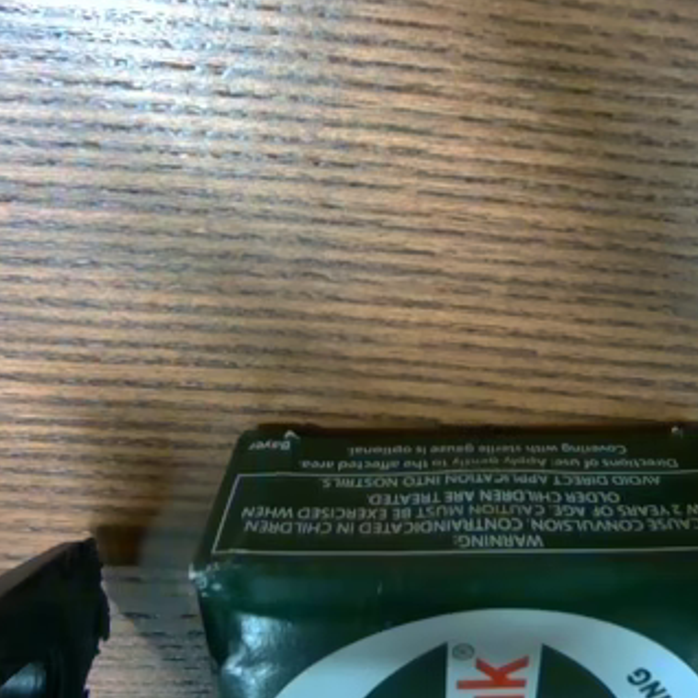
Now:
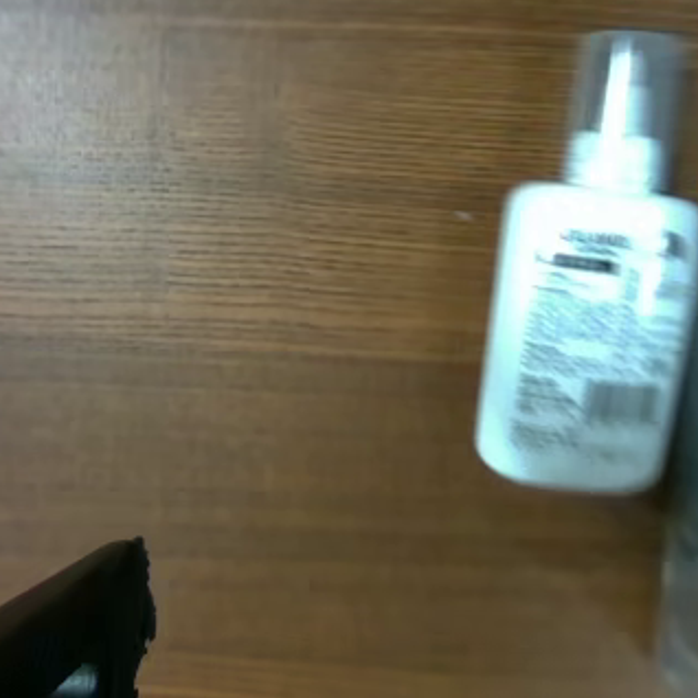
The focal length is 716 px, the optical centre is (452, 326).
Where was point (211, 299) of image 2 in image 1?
out of view
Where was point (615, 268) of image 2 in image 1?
out of view
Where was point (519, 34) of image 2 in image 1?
out of view
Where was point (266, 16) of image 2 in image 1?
out of view
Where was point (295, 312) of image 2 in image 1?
out of view
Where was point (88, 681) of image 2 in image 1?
on the gripper
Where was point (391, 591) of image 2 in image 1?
out of view
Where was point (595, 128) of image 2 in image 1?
out of view
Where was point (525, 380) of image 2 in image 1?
out of view
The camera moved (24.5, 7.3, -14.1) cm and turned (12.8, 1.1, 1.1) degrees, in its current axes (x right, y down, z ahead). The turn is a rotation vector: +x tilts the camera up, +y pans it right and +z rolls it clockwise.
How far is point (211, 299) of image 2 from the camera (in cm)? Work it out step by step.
Same point in image 1: out of view, so can't triangulate
Depth ~ 24.8 cm
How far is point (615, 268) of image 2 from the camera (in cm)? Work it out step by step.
Same point in image 1: out of view, so can't triangulate
Depth ~ 21.5 cm
